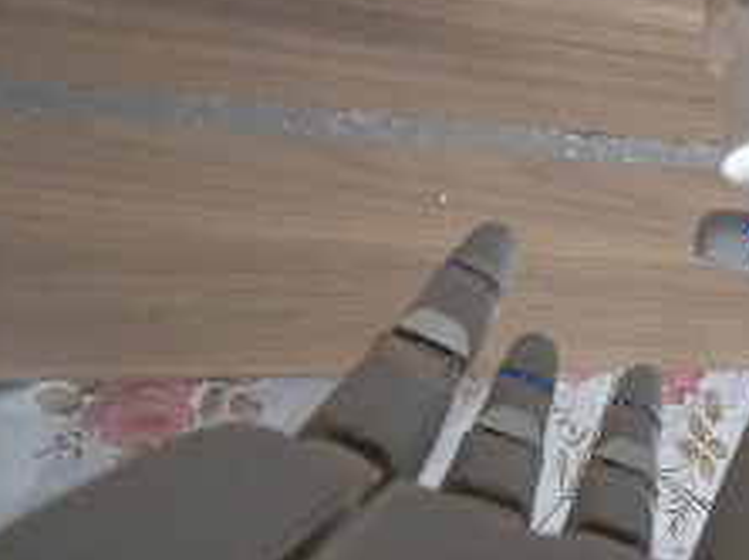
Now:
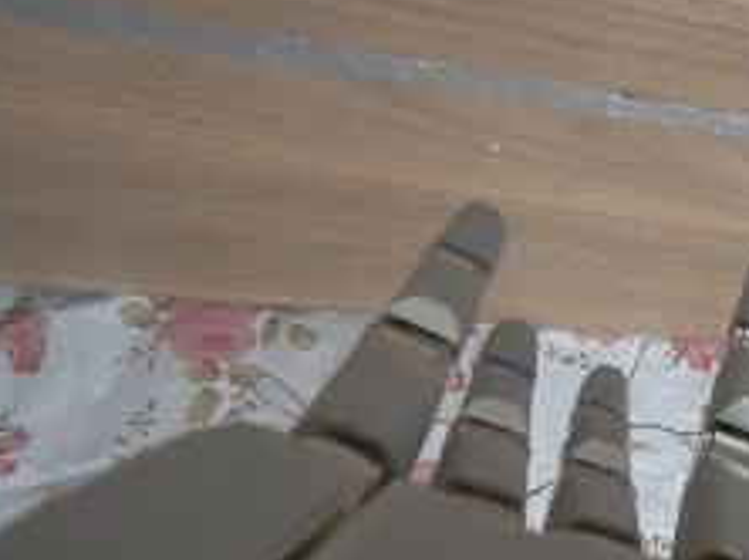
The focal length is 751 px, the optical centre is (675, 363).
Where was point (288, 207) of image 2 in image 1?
[219, 276]
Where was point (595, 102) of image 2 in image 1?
[551, 144]
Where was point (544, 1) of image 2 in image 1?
[490, 43]
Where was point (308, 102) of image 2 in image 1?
[233, 166]
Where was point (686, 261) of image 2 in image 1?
[654, 297]
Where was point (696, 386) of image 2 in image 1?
[671, 421]
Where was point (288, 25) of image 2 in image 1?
[203, 85]
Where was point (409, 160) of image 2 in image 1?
[351, 217]
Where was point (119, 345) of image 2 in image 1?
[40, 436]
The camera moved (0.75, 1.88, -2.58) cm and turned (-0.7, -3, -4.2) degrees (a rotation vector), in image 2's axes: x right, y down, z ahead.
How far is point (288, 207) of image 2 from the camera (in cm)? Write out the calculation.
Same point in image 1: (219, 276)
Lens distortion: small, but non-square pixels can throw off triangulation
Depth by eye ≈ 43.2 cm
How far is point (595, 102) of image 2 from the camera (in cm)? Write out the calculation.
Same point in image 1: (551, 144)
Lens distortion: small, but non-square pixels can throw off triangulation
Depth by eye ≈ 37.5 cm
